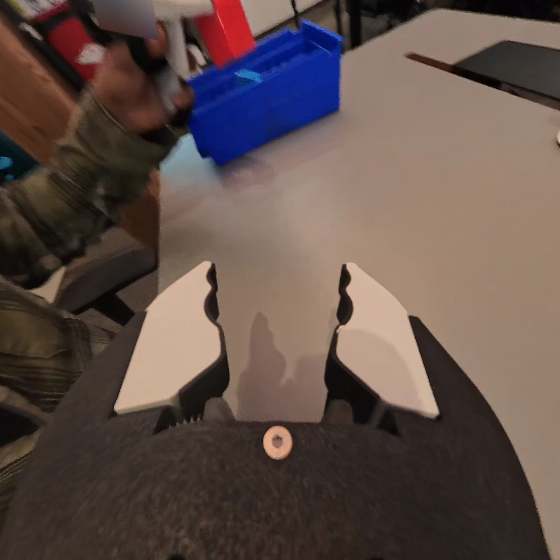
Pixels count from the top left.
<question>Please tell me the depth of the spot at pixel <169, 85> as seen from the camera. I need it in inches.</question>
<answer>Around 11 inches.</answer>
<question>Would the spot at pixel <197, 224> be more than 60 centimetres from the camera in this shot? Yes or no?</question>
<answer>No</answer>
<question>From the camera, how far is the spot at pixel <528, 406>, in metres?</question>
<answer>I'd estimate 0.17 metres.</answer>
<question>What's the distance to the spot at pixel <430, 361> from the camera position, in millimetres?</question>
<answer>The camera is 72 millimetres from the spot at pixel <430, 361>.</answer>
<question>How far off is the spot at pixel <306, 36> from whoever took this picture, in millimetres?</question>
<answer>About 493 millimetres from the camera.</answer>
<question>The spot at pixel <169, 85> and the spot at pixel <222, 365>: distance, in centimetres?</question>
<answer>Straight line: 34 centimetres.</answer>
